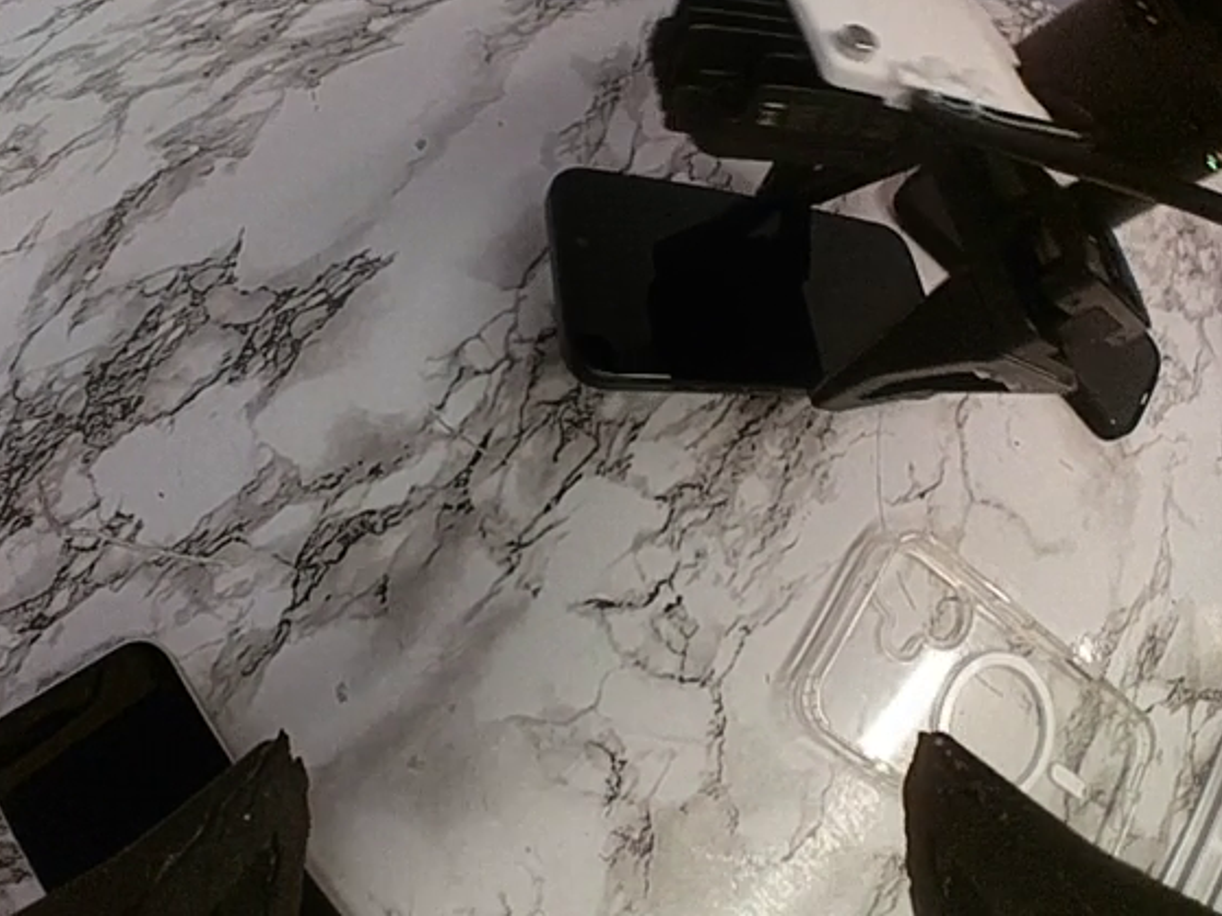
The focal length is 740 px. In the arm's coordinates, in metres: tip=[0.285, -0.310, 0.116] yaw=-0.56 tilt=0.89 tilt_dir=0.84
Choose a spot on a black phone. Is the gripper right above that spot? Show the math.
Black phone: pixel (99, 757)
Spot straight below the gripper: (528, 763)
Error right in the picture ~ -0.120 m
Error up in the picture ~ -0.010 m
Picture right, in the arm's axes = (cos(yaw), sin(yaw)) = (cos(-0.56), sin(-0.56)) = (0.847, -0.531)
Picture up, in the arm's axes = (-sin(yaw), cos(yaw)) = (0.531, 0.847)
Move = error right * picture right + error up * picture up = -0.120 * (0.847, -0.531) + (-0.010) * (0.531, 0.847) = (-0.107, 0.055) m
New position = tip + move = (0.285, -0.310) + (-0.107, 0.055) = (0.178, -0.255) m
Length of the move = sqrt((-0.107)**2 + 0.055**2) = 0.120 m
Lined up (within 0.02 m)? 0.120 >= 0.02, so no
